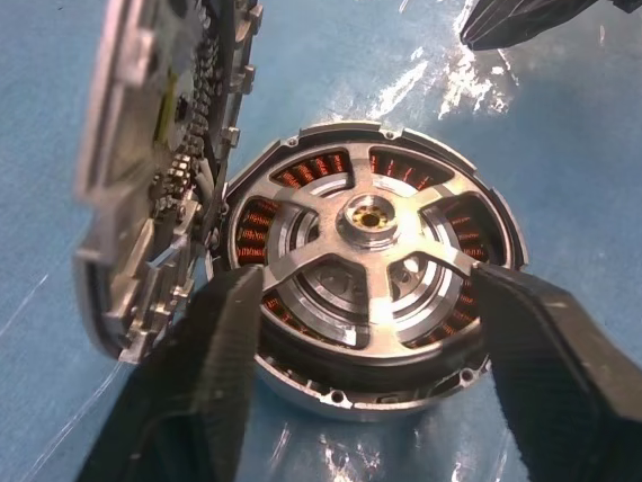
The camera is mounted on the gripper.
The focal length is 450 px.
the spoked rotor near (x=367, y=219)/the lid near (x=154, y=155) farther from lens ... spoked rotor
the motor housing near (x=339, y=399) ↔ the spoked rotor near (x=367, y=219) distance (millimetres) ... 52
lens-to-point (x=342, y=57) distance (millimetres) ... 225
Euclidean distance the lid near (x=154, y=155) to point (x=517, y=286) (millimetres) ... 70
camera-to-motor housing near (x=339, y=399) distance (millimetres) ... 114
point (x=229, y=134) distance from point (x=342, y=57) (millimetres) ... 128
